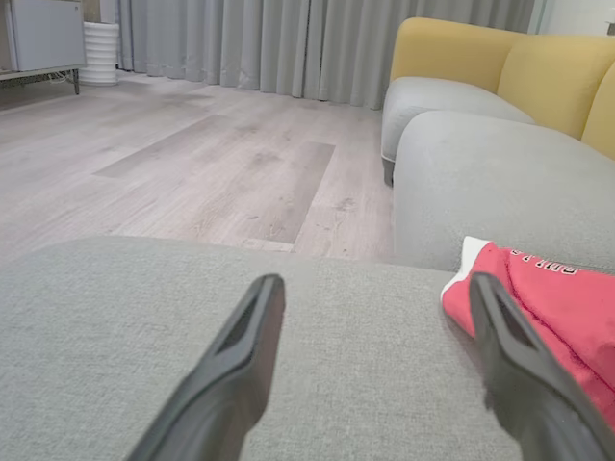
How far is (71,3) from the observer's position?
98.12 inches

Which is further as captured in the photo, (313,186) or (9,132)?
(9,132)

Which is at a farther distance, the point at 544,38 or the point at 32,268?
the point at 544,38

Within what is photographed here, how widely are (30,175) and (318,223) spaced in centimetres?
90.6

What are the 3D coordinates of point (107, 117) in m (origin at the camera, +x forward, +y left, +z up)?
(2.346, 0.920, 0.522)

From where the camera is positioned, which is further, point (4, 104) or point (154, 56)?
point (154, 56)

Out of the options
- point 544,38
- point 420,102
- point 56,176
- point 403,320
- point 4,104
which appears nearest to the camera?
point 403,320

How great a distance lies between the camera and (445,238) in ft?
2.094

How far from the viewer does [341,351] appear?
29.3 centimetres

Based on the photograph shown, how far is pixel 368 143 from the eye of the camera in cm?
245.8

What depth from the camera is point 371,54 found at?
3.400 meters

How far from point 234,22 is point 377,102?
1.151 metres

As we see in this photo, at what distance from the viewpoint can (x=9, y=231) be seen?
1211 millimetres

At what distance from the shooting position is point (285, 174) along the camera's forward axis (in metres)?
1.848

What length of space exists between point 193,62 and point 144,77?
1.176 feet

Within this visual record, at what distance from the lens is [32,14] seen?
2263 millimetres

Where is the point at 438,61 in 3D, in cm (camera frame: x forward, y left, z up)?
(259.5, -73.3, 95.1)

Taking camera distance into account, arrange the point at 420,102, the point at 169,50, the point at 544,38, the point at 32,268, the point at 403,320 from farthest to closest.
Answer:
the point at 169,50
the point at 544,38
the point at 420,102
the point at 32,268
the point at 403,320

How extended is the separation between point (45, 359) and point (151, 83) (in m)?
3.358

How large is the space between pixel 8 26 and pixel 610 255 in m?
2.491

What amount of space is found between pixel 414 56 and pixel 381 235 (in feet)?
5.397

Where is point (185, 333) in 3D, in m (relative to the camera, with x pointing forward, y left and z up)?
(0.305, 0.075, -0.065)

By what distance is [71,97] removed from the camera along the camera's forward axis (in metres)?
2.640
